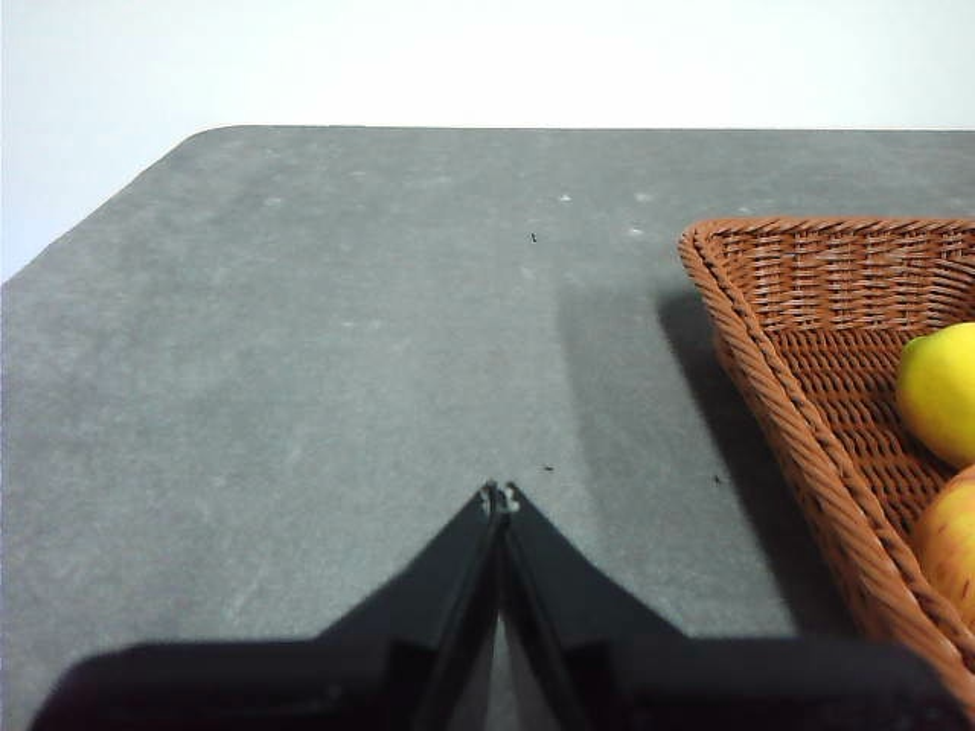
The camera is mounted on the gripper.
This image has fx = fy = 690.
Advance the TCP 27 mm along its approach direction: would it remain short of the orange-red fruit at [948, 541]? Yep
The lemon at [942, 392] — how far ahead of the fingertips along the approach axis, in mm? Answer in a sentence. In the gripper's forward direction, the gap from the tips to the lemon at [942, 392] measures 137 mm.
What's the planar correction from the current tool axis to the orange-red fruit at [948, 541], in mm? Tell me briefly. Go 135 mm right and 51 mm down.
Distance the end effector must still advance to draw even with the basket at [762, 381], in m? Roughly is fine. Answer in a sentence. Along the gripper's pointing direction, the basket at [762, 381] lies ahead of the fingertips by 0.12 m.
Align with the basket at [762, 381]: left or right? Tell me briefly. The basket at [762, 381] lies to the gripper's right.
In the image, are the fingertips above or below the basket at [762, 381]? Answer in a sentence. The fingertips appear below the basket at [762, 381] in the image.
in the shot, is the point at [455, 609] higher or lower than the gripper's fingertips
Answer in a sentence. The point at [455, 609] is lower in the shot.
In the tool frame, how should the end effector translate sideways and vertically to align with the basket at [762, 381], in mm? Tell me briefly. Move the gripper 96 mm right and 22 mm down.
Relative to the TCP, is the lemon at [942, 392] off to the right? Yep
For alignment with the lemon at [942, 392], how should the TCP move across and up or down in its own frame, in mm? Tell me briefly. Shift 174 mm right and 33 mm down.
